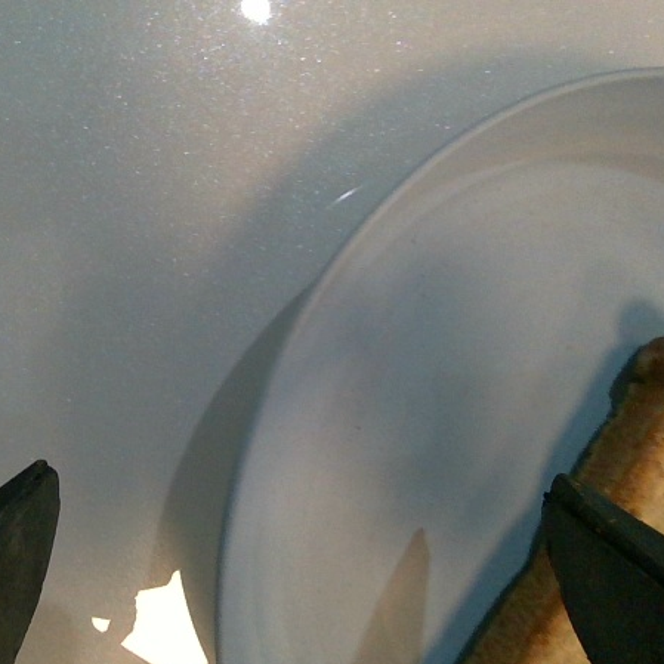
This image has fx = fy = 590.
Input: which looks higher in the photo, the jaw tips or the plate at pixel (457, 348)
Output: The plate at pixel (457, 348) is higher in the photo.
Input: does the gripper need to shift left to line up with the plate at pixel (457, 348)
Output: No
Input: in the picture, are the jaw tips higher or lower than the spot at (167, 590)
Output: In the picture, the jaw tips appear higher than the spot at (167, 590).
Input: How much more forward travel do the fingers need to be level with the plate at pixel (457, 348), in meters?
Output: 0.038 m in the pointing direction.
